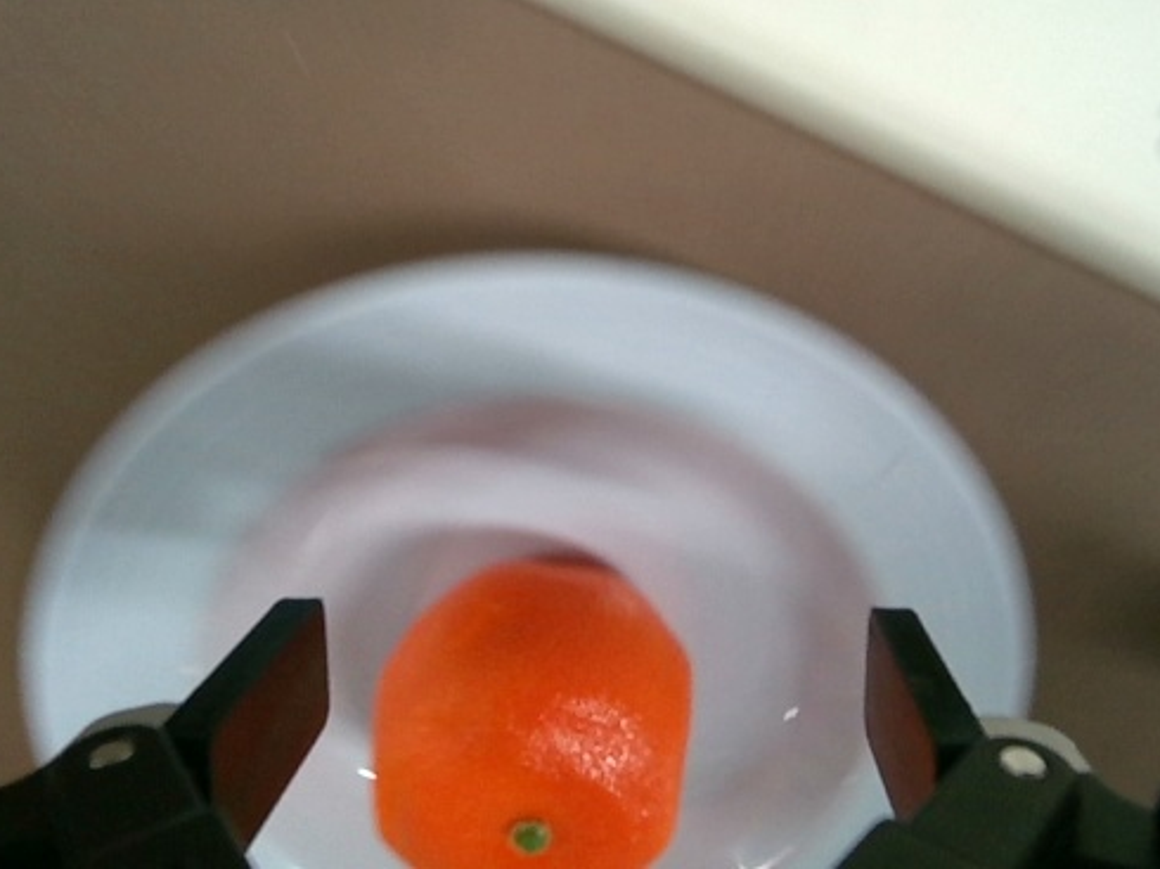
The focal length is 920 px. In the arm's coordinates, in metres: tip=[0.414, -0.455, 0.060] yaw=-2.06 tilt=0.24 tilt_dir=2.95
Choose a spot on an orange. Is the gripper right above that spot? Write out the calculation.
Orange: at (536, 713)
Spot straight below the gripper: (595, 508)
Offset right in the picture ≈ -0.012 m
Offset up in the picture ≈ -0.016 m
Picture right, in the arm's axes = (cos(yaw), sin(yaw)) = (cos(-2.06), sin(-2.06)) = (-0.470, -0.883)
Picture up, in the arm's axes = (-sin(yaw), cos(yaw)) = (0.883, -0.470)
Move = offset right · picture right + offset up · picture up = -0.012 · (-0.470, -0.883) + (-0.016) · (0.883, -0.470) = (-0.008, 0.018) m
Target = tip + move = (0.414, -0.455) + (-0.008, 0.018) = (0.406, -0.437) m
Length of the move = √((-0.008)² + 0.018²) = 0.01970 m
Lined up (within 0.02 m)? 0.01970 < 0.02, so yes
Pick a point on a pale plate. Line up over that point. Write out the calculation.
Pale plate: at (886, 512)
Spot straight below the gripper: (595, 508)
Offset right in the picture ≈ 0.067 m
Offset up in the picture ≈ -0.002 m
Picture right, in the arm's axes = (cos(yaw), sin(yaw)) = (cos(-2.06), sin(-2.06)) = (-0.470, -0.883)
Picture up, in the arm's axes = (-sin(yaw), cos(yaw)) = (0.883, -0.470)
Move = offset right · picture right + offset up · picture up = 0.067 · (-0.470, -0.883) + (-0.002) · (0.883, -0.470) = (-0.033, -0.058) m
Target = tip + move = (0.414, -0.455) + (-0.033, -0.058) = (0.381, -0.513) m
Length of the move = √((-0.033)² + (-0.058)²) = 0.067 m
Lined up to begin with (within 0.02 m)? 0.067 ≥ 0.02, so no
